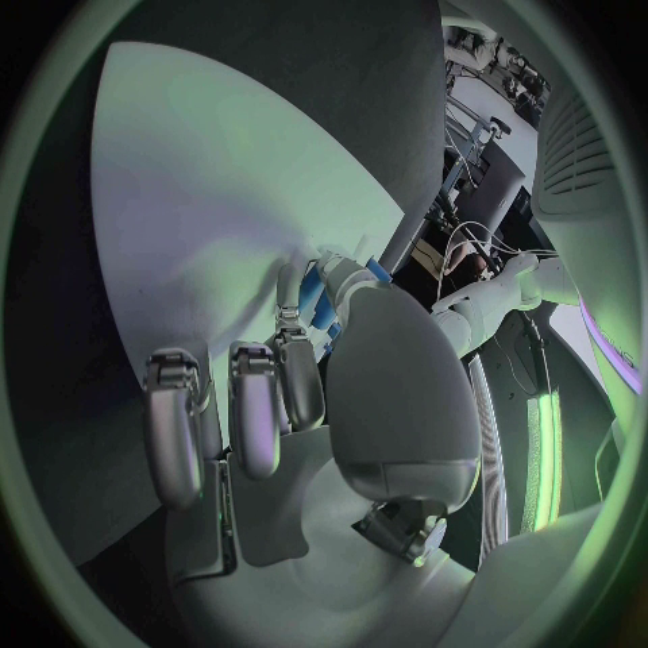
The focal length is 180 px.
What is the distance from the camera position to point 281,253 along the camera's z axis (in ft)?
0.38

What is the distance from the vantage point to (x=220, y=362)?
0.421 ft

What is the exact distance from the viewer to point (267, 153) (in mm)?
65

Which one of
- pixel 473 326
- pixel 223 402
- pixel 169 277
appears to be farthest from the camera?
pixel 473 326

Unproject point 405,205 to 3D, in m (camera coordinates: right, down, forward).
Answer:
(0.159, -0.173, 0.286)

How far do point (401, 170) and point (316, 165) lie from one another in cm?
16.4

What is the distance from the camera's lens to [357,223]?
6.85 inches

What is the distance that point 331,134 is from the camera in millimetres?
83

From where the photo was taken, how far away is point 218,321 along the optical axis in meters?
0.10

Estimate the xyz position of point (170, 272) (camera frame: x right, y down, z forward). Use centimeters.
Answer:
(-6.3, -1.7, 6.1)

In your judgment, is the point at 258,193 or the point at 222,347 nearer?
the point at 258,193

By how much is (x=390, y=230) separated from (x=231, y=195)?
29.3cm

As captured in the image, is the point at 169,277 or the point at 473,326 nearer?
the point at 169,277

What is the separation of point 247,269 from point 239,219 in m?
0.03

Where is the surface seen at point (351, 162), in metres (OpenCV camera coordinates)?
(0.023, -0.093, 0.110)

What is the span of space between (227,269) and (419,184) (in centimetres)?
36.1

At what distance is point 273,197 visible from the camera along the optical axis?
8.3 cm

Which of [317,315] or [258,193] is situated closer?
[258,193]

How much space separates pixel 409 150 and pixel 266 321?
23.1 centimetres

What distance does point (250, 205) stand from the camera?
0.249ft

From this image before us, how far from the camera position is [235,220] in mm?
74

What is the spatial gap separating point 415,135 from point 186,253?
0.25 m

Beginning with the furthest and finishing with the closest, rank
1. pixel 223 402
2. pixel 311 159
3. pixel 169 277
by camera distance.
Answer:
pixel 223 402
pixel 311 159
pixel 169 277
